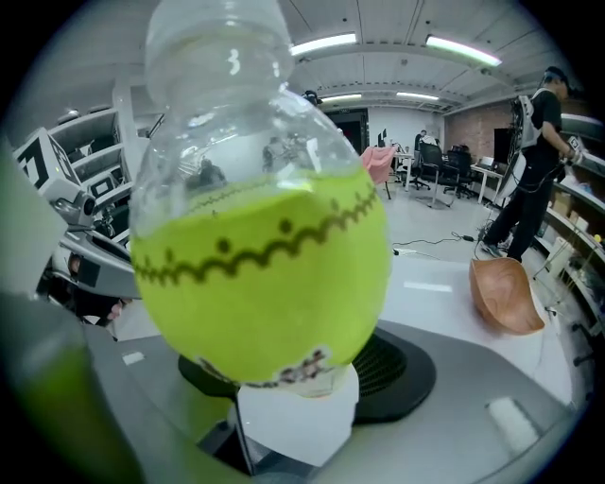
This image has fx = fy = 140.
Operator: What's the depth of the spot at pixel (432,229) in this frame?
Robot: 1.22 m
Operator: Which is at a greater distance from the camera, the spot at pixel (381,194) or the spot at pixel (333,116)?
Robot: The spot at pixel (333,116)
Operator: What is the distance between the camera and the spot at pixel (420,227)?
Robot: 1.28 m
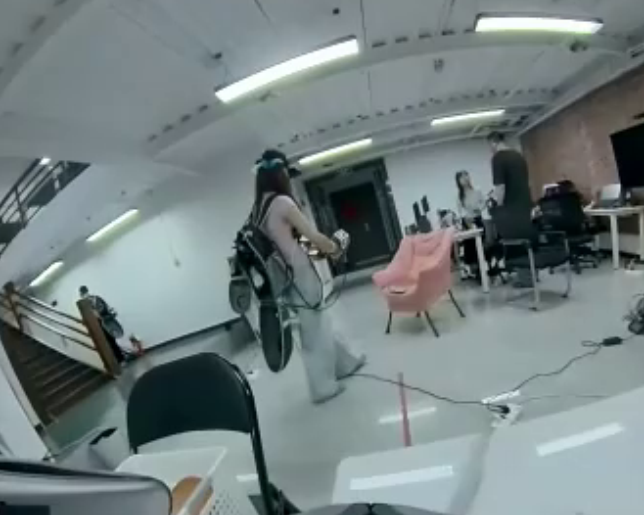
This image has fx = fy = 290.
Operator: What's the depth of the spot at pixel (466,235) in this frame?
Robot: 3.09 m
Operator: Which is at a greater distance from the camera, the table at (629,476) or the spot at pixel (412,369)?
Robot: The spot at pixel (412,369)
Operator: What is the distance between the camera and the spot at pixel (134,234)?
Robot: 4.99 m
